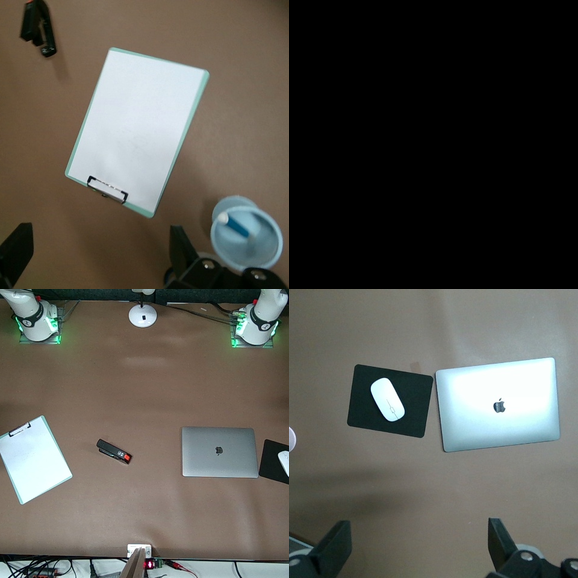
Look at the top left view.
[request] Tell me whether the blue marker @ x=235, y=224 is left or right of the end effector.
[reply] Hmm, right.
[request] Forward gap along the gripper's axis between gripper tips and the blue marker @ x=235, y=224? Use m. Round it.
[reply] 0.21 m more.
